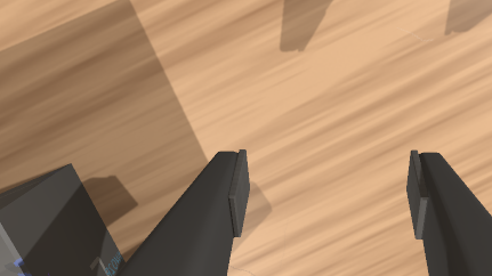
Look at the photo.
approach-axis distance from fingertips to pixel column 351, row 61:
4.1cm.
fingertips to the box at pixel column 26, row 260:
7.0cm.
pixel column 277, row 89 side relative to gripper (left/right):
Left.
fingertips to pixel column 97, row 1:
8.0cm.
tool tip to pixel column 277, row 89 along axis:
3.6cm.
